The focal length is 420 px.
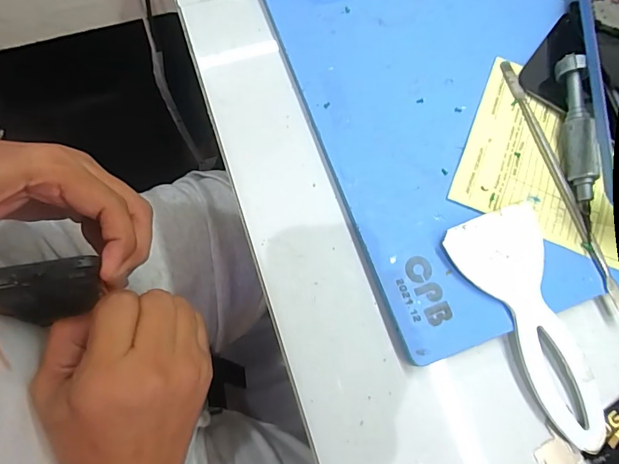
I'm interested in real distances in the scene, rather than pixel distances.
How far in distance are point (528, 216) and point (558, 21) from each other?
14.7 cm

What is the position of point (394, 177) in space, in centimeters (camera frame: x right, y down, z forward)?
(4.9, -3.1, 24.0)

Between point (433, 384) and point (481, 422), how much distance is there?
0.030 meters

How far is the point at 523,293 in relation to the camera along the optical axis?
0.722 feet

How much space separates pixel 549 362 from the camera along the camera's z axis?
0.215 meters

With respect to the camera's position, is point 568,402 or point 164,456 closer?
point 568,402

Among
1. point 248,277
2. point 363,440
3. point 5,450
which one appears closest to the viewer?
point 363,440

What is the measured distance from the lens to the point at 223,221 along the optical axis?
41.1 centimetres

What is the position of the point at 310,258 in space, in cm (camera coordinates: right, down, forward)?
(0.0, 1.5, 23.1)

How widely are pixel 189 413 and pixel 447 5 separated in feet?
1.008

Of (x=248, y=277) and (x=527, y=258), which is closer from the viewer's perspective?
(x=527, y=258)

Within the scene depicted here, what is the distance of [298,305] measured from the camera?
0.735ft

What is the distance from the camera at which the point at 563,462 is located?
0.690 feet

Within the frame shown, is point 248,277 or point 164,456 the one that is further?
point 248,277

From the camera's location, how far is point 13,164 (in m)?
0.238

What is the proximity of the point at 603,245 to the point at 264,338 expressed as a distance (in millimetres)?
816

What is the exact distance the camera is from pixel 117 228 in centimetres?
24.7

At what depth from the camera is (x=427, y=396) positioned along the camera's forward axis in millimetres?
216

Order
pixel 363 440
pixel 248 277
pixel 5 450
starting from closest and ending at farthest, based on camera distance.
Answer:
1. pixel 363 440
2. pixel 5 450
3. pixel 248 277

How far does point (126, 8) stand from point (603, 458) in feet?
1.581

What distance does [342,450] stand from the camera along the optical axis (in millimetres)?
206

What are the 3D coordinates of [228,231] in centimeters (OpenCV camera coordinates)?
(-8.0, 0.0, 41.2)

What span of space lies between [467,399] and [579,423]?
55 mm
